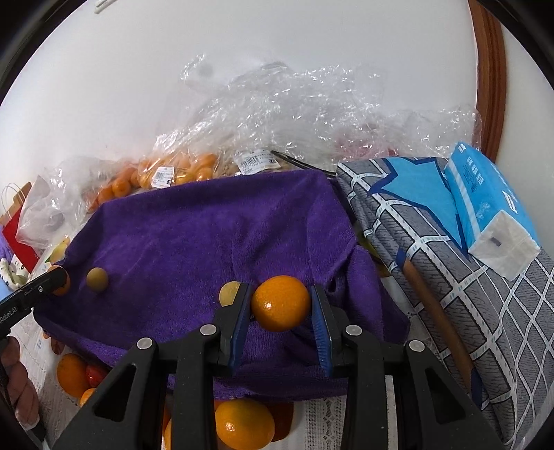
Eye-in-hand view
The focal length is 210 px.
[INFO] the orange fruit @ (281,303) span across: 1.3 in.
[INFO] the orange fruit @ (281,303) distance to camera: 4.1 in.
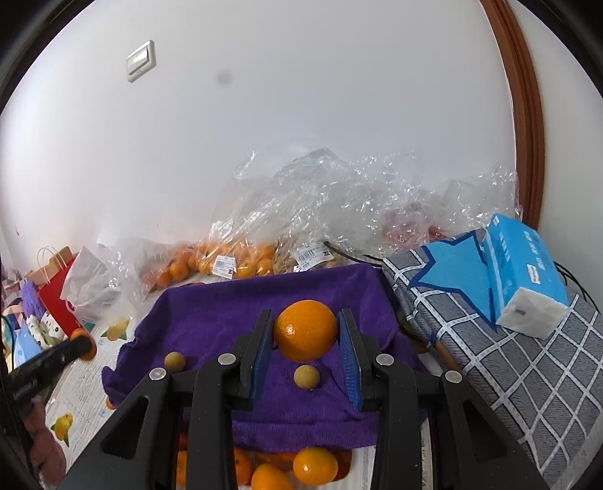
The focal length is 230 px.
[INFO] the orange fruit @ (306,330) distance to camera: 4.1 in.
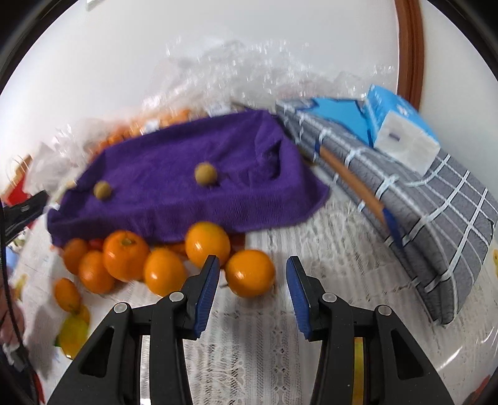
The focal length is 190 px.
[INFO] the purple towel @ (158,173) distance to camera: 9.4 in.
